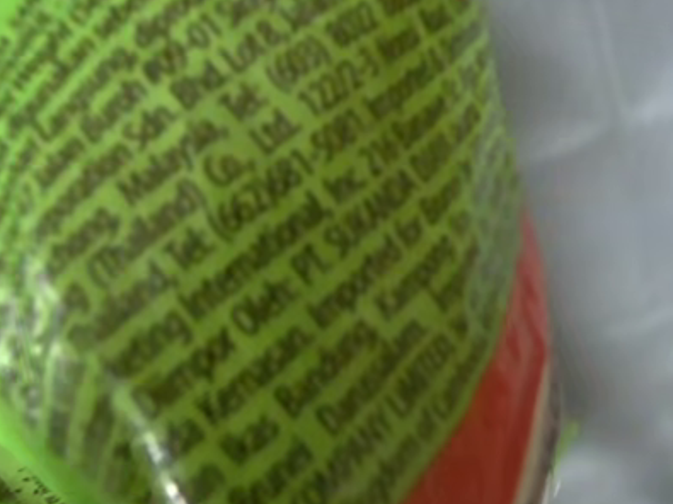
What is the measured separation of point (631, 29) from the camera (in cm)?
8.1

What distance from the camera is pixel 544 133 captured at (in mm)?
88

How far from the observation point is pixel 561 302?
99 mm

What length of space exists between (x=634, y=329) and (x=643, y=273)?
0.011m

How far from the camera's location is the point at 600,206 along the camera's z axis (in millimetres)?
92

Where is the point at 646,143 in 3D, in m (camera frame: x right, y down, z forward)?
(0.050, -0.017, 0.087)

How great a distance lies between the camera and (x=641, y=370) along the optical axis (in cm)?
10.2

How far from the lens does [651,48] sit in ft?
0.269

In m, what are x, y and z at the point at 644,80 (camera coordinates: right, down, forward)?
(0.047, -0.026, 0.084)

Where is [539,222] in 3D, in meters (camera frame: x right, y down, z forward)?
(0.035, -0.005, 0.094)

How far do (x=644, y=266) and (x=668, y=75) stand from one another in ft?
0.104

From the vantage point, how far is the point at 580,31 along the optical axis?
0.082 metres

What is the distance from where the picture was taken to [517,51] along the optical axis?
0.277 ft

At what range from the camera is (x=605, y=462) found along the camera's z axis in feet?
0.360
